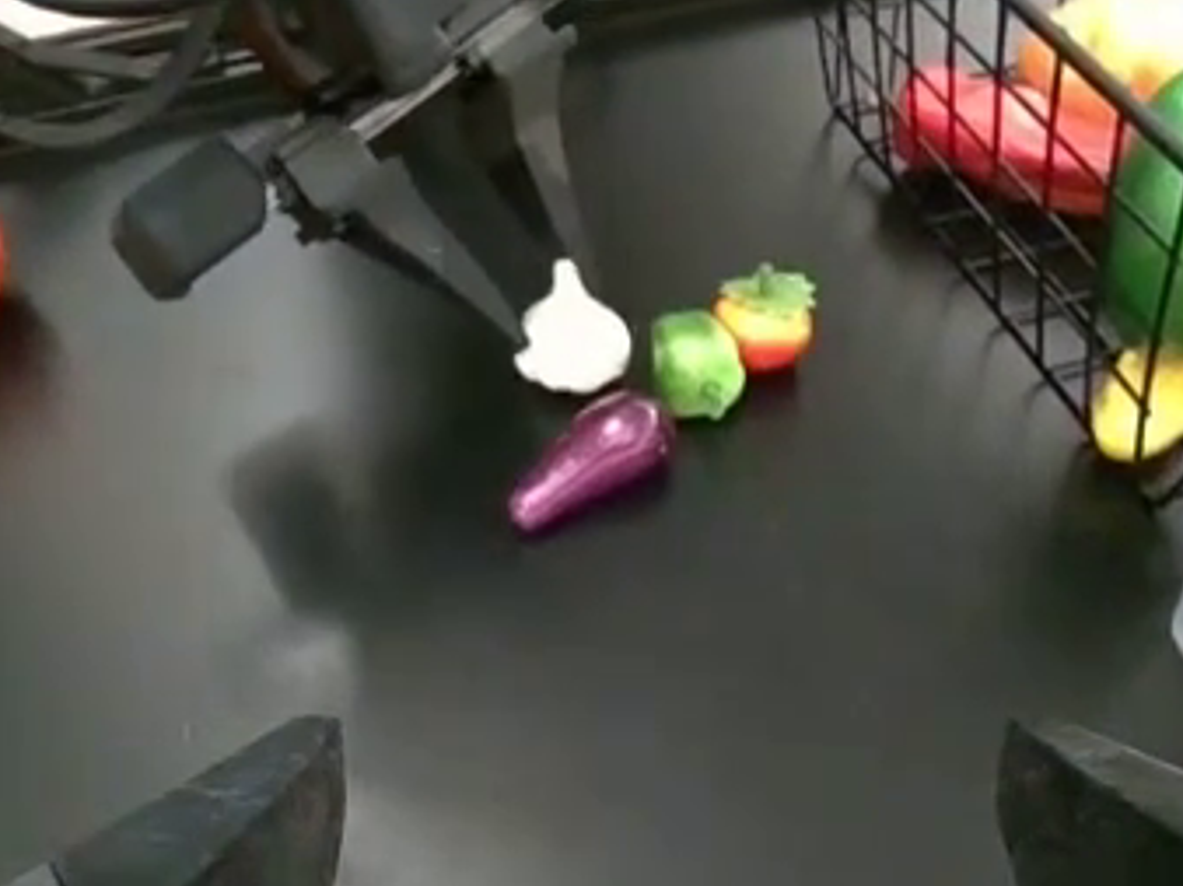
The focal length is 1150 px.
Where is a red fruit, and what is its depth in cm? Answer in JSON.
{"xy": [974, 124], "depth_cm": 40.7}
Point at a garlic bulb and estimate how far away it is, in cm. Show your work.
Location: (572, 358)
Edge pixels: (529, 309), (629, 366)
Size in pixels = sqrt((629 - 529)^2 + (366 - 309)^2) = 115 px
Actual size ≈ 3.9 cm
Distance = focal length * actual size / size in pixels = 1150 * 3.9 / 115 = 39.0 cm
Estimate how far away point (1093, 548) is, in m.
0.336
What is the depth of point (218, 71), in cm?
49.6
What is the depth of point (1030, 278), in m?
0.410
